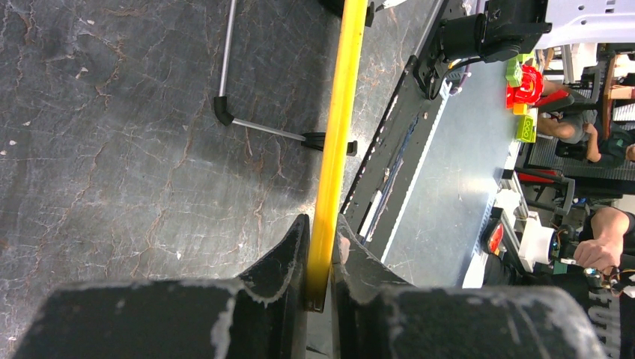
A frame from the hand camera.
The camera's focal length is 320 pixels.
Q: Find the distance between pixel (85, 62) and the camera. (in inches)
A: 8.3 in
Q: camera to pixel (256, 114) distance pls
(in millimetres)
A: 308 mm
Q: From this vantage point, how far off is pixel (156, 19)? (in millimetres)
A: 239 mm
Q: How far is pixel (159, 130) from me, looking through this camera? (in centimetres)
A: 24.9 cm
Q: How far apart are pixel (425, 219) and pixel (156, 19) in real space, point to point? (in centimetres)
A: 48.8 cm
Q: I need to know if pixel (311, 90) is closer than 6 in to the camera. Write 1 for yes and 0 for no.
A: 0
